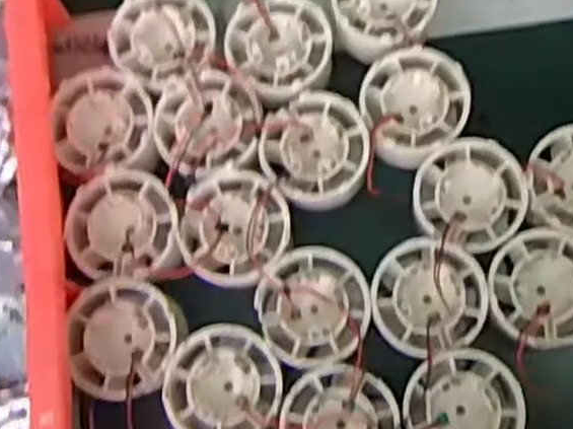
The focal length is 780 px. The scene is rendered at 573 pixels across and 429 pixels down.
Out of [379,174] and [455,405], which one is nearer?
[455,405]

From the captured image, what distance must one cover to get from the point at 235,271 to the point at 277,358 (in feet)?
0.15

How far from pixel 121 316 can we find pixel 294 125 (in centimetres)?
12.3

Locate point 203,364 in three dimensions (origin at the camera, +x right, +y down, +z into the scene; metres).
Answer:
(-0.038, 0.069, 0.364)

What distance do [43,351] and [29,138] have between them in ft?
0.30

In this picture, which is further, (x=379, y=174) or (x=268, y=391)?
(x=379, y=174)

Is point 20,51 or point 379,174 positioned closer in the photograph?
point 20,51

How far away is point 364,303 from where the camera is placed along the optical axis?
35.4 centimetres

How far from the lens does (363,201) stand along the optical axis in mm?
406

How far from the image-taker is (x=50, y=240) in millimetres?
337

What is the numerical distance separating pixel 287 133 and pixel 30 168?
0.383 feet

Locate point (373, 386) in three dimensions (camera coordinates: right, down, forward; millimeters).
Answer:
(39, 77, 346)

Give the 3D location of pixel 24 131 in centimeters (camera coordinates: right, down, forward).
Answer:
(-11.3, -3.6, 34.6)

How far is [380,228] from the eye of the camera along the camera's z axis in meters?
0.41

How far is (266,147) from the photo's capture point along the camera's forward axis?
1.216ft

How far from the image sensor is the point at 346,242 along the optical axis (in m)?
0.41

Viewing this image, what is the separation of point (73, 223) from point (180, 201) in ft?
0.17

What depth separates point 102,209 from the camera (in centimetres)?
38.0

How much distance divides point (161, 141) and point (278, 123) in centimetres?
5.8

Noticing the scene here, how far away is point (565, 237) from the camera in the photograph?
34.8 centimetres

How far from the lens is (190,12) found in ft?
1.29
